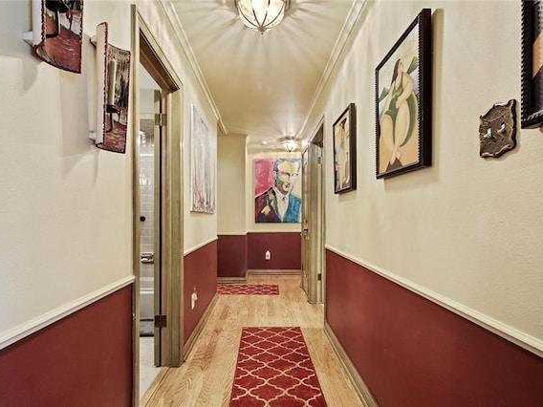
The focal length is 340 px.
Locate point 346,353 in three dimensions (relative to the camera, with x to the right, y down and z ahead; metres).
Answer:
(0.56, 1.11, 2.54)

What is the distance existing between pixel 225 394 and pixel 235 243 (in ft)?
11.9

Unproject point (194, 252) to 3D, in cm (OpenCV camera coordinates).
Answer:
(-70, 45, 311)

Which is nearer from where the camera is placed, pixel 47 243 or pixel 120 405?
pixel 47 243

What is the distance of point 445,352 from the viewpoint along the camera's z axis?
119 centimetres

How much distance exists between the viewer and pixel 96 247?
51.1 inches

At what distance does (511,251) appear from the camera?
2.87 ft

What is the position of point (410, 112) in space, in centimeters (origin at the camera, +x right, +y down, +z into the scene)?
(59, -39, 144)

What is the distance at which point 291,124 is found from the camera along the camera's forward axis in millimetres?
5088

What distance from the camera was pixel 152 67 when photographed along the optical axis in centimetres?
221

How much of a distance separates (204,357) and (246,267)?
9.99 feet

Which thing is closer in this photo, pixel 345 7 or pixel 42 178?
pixel 42 178

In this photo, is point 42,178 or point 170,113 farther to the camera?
point 170,113

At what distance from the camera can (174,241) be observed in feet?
8.45

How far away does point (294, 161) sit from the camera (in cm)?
659

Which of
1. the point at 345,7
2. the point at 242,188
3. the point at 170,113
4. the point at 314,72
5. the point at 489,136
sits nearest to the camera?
the point at 489,136

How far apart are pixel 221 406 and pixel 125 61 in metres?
1.96

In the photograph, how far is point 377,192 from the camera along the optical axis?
1919 mm

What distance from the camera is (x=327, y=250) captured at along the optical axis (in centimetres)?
336

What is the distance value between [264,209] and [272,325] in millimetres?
3213

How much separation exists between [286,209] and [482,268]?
5573mm

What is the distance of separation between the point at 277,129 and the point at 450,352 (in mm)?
4567

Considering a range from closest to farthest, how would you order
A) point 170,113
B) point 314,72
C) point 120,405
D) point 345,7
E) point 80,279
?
point 80,279, point 120,405, point 345,7, point 170,113, point 314,72
